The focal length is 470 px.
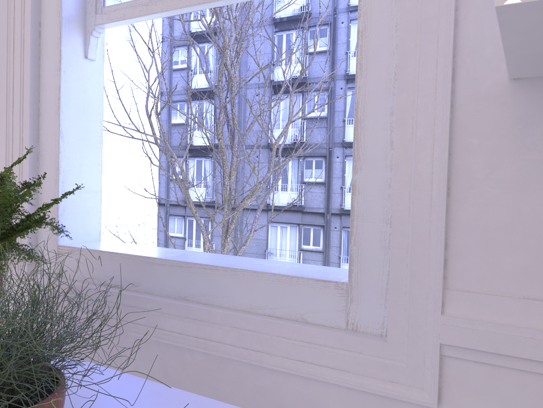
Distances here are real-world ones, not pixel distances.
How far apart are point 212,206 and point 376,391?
4434 millimetres

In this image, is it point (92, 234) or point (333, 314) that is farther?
point (92, 234)

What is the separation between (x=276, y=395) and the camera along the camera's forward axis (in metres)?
1.14

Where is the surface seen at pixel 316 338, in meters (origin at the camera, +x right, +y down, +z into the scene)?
(0.10, 0.31, 1.08)

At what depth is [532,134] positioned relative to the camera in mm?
867

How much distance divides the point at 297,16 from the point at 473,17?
416 centimetres

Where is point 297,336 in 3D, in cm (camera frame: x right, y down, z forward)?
(6, 31, 111)

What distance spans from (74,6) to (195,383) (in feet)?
4.21

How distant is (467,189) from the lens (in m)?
0.92

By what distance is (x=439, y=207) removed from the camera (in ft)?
3.06

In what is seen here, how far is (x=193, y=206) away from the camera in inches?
121

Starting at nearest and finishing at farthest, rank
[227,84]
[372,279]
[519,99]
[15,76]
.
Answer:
[519,99] → [372,279] → [15,76] → [227,84]

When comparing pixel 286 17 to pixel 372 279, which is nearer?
pixel 372 279

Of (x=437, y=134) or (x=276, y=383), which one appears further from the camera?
(x=276, y=383)

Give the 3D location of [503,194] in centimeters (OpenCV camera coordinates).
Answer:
(44, -2, 89)

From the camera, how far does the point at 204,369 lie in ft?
4.07

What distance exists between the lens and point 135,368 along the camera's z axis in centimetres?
136

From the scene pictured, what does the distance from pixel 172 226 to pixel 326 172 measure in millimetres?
2064

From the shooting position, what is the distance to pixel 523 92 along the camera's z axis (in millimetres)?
873

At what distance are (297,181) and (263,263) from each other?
3519 mm

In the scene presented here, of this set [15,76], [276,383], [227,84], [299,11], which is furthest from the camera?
[299,11]

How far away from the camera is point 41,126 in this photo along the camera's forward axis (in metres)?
1.61

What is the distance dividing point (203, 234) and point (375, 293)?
2176 millimetres
